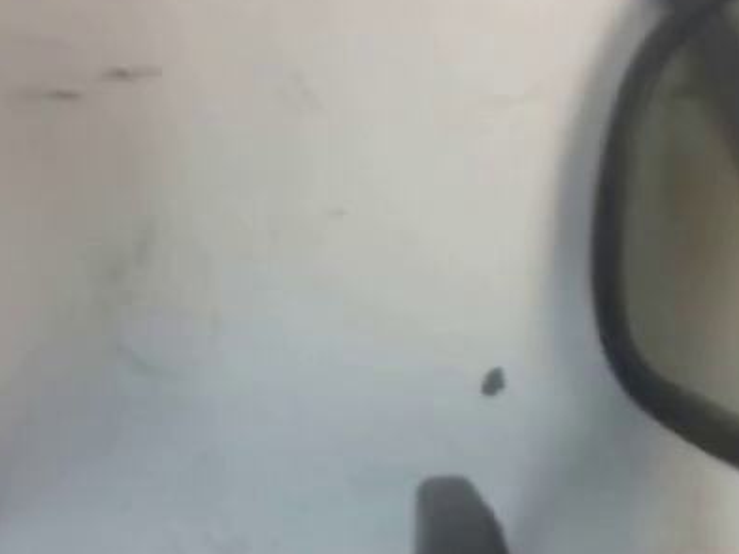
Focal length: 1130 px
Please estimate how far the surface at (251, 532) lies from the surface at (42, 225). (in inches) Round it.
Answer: 2 inches
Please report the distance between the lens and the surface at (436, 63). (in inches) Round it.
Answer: 6 inches
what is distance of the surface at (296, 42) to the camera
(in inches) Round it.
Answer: 6 inches
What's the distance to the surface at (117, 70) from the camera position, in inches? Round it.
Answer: 6 inches
